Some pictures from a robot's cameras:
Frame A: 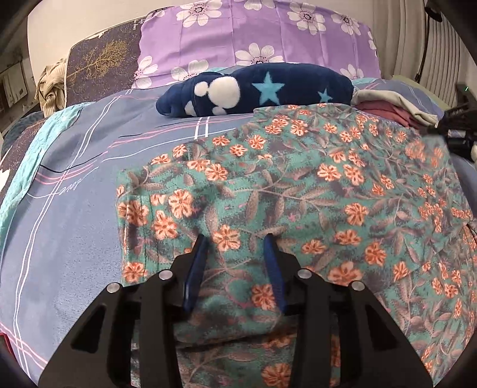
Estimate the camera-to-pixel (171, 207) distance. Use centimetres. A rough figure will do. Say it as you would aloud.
thirteen centimetres
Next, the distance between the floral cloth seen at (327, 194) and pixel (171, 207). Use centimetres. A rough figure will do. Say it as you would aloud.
twelve centimetres
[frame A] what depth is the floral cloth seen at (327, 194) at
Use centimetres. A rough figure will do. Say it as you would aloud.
thirteen centimetres
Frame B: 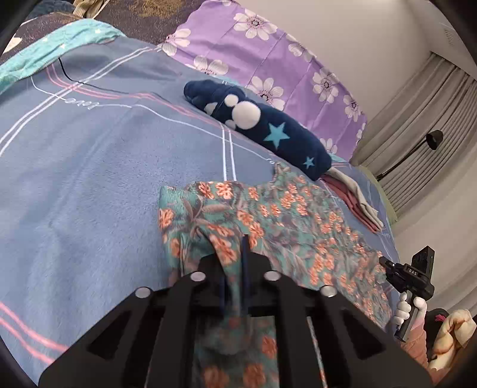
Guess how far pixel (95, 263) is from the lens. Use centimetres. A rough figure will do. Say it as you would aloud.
nine centimetres
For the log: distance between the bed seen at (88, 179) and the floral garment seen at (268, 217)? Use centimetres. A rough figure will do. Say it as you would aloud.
nineteen centimetres
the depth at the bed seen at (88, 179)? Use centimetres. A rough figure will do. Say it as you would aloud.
twelve centimetres
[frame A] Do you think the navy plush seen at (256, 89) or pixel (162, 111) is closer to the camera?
the navy plush seen at (256, 89)
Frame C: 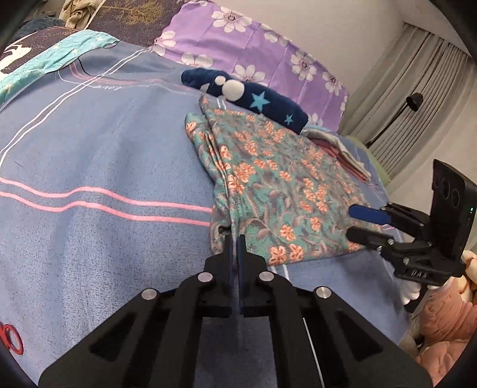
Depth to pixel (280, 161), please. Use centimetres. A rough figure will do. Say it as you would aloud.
twenty-five centimetres
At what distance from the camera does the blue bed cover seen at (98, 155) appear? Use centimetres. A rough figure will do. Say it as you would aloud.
thirteen centimetres
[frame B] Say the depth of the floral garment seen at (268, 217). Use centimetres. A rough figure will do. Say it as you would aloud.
twenty-one centimetres
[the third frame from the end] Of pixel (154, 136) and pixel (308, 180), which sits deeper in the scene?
pixel (154, 136)
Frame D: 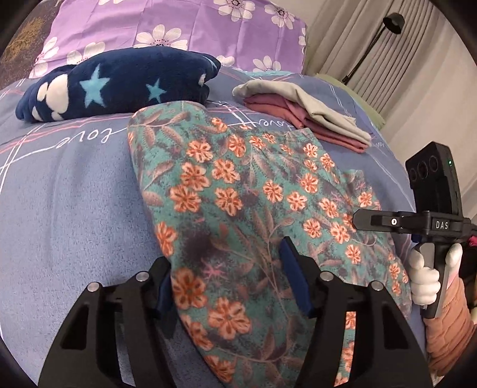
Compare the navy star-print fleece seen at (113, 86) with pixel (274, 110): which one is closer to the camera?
the navy star-print fleece seen at (113, 86)
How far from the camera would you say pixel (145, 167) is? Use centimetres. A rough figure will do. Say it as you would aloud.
ten centimetres
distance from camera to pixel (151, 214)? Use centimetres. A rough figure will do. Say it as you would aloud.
nine centimetres
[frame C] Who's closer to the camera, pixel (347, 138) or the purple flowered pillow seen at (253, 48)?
the purple flowered pillow seen at (253, 48)
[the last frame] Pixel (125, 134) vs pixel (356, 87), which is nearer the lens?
pixel (125, 134)
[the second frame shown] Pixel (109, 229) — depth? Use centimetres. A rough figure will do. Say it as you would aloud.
eleven centimetres
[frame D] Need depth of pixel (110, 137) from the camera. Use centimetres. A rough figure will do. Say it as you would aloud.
twelve centimetres
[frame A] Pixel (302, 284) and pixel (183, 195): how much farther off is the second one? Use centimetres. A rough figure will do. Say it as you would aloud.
six centimetres
